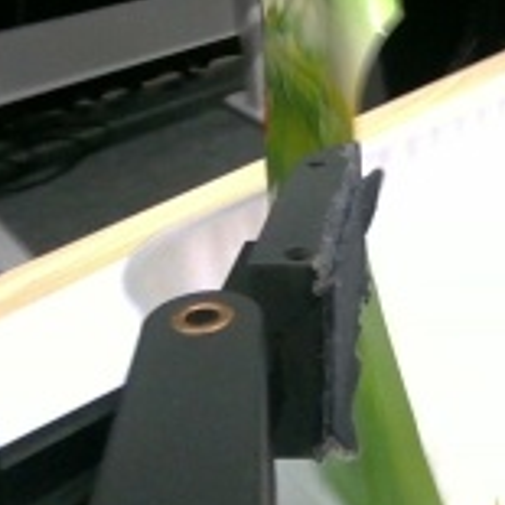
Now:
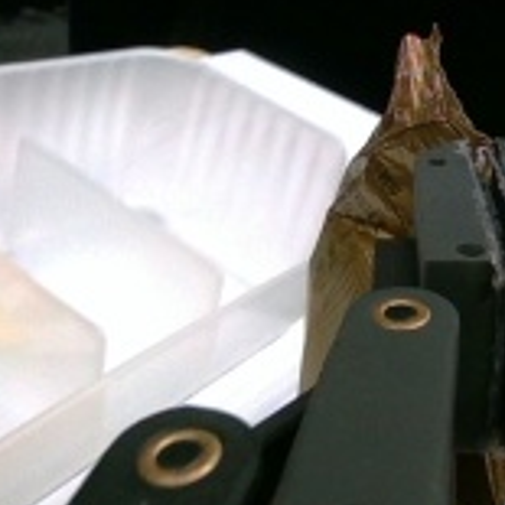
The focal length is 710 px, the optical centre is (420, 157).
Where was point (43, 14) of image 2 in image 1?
hidden
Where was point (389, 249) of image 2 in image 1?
on the gripper
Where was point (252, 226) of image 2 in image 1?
out of view
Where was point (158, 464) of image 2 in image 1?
on the gripper
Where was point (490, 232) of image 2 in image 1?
on the gripper
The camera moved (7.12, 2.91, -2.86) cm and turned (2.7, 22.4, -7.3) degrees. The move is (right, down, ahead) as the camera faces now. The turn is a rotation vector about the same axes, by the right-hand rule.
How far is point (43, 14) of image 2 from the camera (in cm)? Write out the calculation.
Match in image 1: hidden, so can't triangulate
Estimated depth ≈ 231.8 cm
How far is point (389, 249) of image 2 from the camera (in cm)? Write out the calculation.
Match in image 1: it moves with the camera, so can't triangulate
Estimated depth ≈ 9.3 cm
